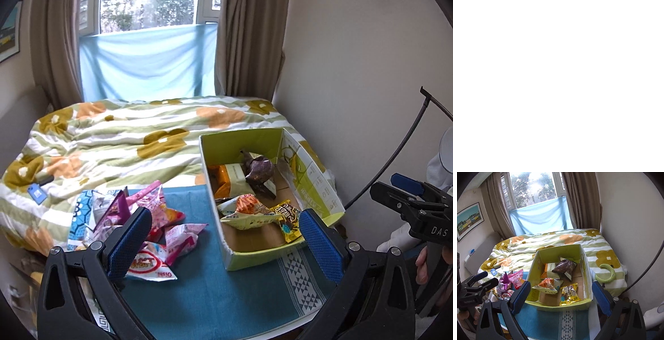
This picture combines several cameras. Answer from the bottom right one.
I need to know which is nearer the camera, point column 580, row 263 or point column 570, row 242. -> point column 580, row 263
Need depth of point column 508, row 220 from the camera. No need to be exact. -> 1.19 m
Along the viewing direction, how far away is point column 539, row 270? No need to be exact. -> 0.43 m
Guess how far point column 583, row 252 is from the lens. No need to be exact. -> 0.37 m
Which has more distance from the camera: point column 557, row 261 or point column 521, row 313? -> point column 557, row 261
